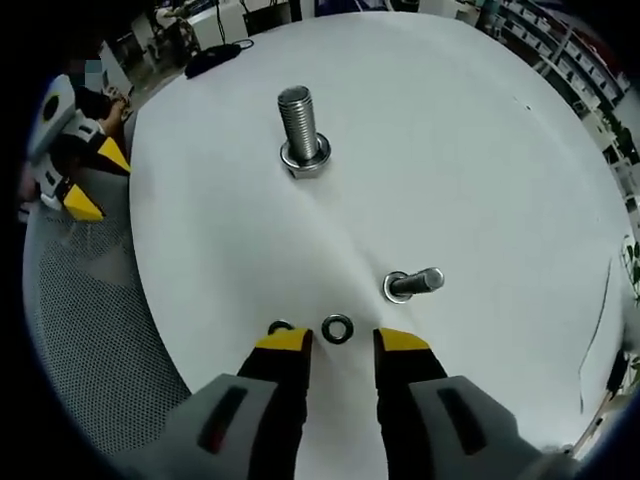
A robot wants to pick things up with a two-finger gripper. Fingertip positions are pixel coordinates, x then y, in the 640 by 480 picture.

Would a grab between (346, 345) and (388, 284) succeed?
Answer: No

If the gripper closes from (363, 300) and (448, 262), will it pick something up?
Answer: Yes

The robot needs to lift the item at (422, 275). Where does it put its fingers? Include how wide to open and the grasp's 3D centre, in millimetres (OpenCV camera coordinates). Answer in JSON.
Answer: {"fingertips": [[370, 306], [446, 264]], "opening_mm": 49, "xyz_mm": [41, 24, 103]}

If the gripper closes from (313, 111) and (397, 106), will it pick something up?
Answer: No

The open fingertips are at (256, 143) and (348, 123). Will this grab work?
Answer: Yes

